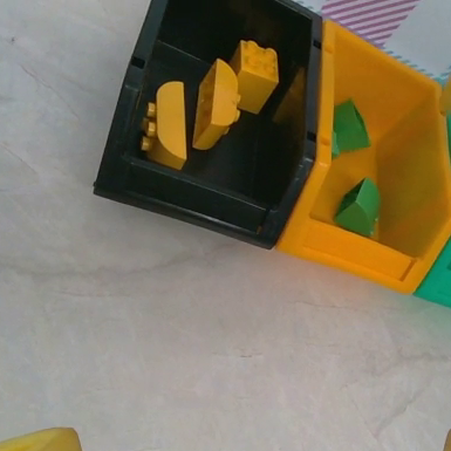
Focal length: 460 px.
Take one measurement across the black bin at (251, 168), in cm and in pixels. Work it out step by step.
True span ≈ 11.8 cm
Edges: (126, 76), (315, 135)
Span in pixels = √((315 - 126)² + (135 - 76)²) = 198 px
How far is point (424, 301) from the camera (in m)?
0.401
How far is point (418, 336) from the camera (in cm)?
38.3
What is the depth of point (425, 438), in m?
0.348
